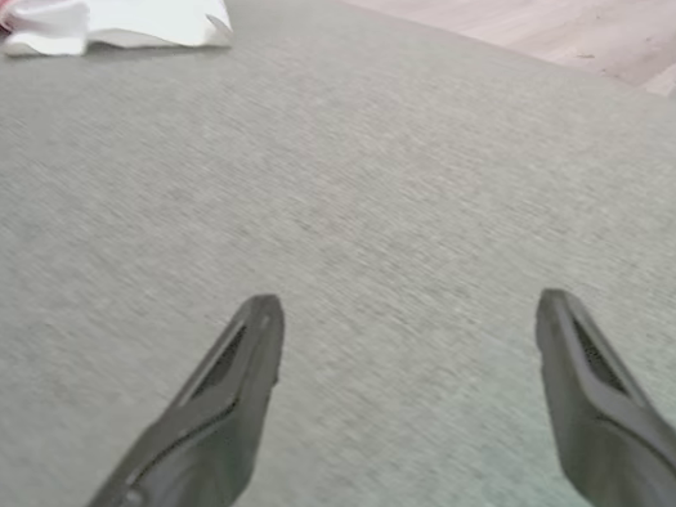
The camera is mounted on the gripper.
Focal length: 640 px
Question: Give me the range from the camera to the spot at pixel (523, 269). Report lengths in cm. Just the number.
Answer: 18.1

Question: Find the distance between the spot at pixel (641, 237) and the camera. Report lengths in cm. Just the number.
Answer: 19.1

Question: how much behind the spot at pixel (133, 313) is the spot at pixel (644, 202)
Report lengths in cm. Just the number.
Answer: 2.7

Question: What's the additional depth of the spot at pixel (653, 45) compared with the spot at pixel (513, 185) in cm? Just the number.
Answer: 112.3

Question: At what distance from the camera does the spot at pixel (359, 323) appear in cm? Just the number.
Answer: 16.9

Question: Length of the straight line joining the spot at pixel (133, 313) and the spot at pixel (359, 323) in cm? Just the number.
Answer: 6.3

